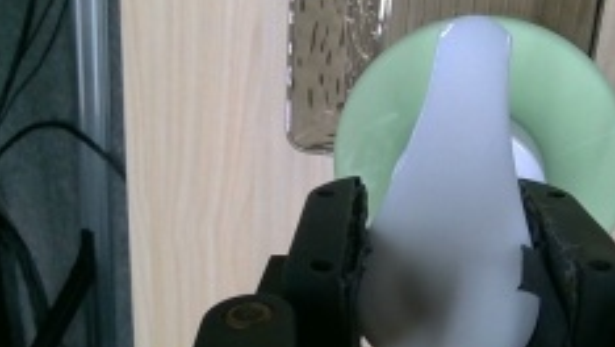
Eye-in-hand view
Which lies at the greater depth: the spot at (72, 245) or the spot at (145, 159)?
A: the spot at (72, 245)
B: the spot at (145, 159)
A: the spot at (72, 245)

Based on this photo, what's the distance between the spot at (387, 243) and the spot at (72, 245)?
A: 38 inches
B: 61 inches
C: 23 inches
B: 61 inches

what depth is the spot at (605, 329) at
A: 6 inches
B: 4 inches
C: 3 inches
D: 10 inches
C: 3 inches

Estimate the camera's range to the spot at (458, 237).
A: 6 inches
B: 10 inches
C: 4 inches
C: 4 inches

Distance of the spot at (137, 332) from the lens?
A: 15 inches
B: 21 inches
B: 21 inches

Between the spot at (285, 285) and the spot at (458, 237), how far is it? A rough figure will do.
1 inch

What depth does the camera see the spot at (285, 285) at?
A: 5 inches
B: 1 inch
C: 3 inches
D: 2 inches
C: 3 inches

